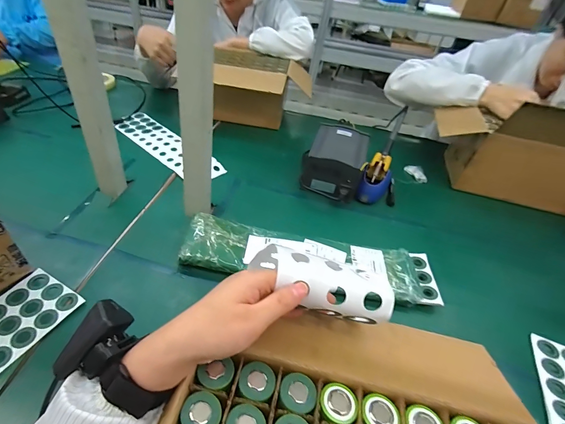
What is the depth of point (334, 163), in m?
0.701
